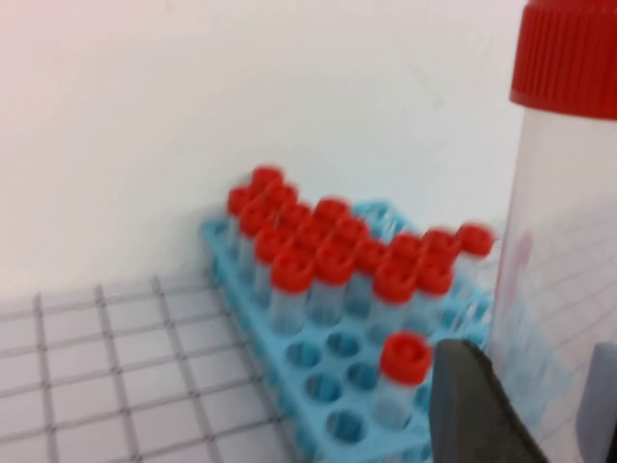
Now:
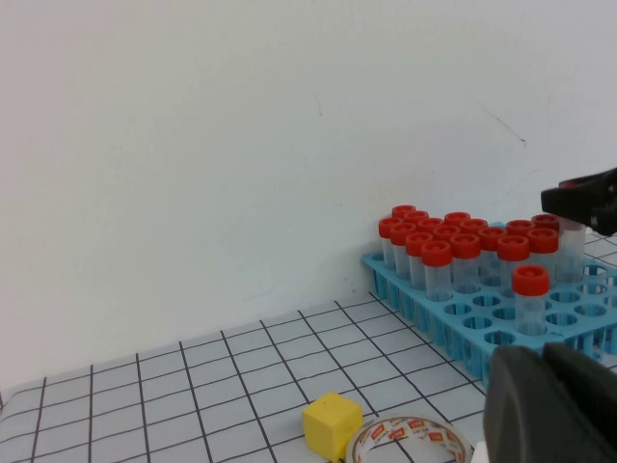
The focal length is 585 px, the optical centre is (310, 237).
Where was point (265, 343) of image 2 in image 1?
[27, 346]
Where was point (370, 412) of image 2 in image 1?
out of view
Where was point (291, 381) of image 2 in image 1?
[42, 431]
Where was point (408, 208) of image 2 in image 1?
[274, 175]
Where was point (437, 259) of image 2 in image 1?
[289, 284]
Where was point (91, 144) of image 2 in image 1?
out of view
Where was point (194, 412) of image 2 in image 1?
out of view
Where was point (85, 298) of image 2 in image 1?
out of view
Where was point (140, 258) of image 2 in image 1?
out of view
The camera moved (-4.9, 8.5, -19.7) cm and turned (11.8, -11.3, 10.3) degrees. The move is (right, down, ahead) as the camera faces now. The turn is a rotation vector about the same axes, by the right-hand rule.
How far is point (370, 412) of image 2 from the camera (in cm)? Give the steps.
Match in image 1: out of view, so can't triangulate
Estimated depth ≈ 51.5 cm
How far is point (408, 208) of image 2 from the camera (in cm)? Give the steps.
Match in image 1: (274, 175)
Lens distortion: small
Without the rotation = (274, 175) rotated by (-11.8, 11.3, -10.3) degrees = (390, 293)
Parallax in y = 293 − 208 = 85 px
Pixels from centre = 293 − 237 = 56 px
Depth = (focal length × move down − pixels from centre × move ahead) / parallax = (585 × 8.5 − 56 × (-19.7)) / 85 = (4972.5 − (-1103.2)) / 85 = 6075.7 / 85 = 71.5 cm
